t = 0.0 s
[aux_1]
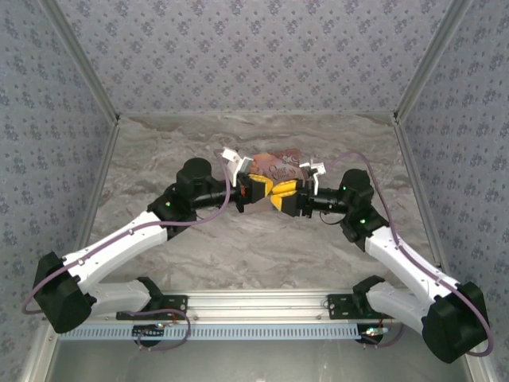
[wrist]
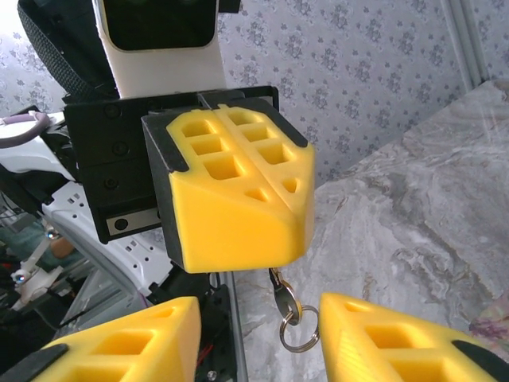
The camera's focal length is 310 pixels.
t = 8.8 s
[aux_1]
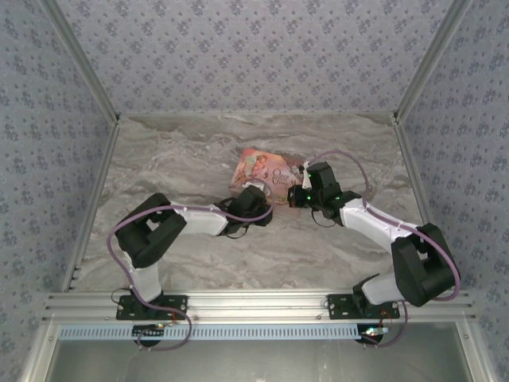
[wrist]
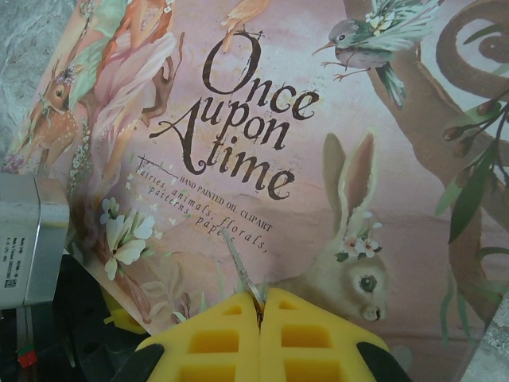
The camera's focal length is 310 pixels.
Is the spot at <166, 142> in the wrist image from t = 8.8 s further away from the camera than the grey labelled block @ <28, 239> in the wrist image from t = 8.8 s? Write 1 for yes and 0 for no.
1
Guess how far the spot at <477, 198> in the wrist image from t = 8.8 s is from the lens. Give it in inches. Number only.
3.0
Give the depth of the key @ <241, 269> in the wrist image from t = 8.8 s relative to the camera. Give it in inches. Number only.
4.0
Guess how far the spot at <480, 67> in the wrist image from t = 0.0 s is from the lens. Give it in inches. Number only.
28.6
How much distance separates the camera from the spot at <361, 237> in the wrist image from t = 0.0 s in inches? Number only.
20.5
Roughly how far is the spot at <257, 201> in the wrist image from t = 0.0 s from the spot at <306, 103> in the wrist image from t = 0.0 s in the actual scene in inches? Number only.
27.0
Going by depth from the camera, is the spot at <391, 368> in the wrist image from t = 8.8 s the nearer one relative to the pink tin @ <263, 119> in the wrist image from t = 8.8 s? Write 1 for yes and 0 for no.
1
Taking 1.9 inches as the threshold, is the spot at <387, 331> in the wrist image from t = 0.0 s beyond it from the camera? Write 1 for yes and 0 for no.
1
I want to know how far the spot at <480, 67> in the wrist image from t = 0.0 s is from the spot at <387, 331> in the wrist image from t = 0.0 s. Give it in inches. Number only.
34.9
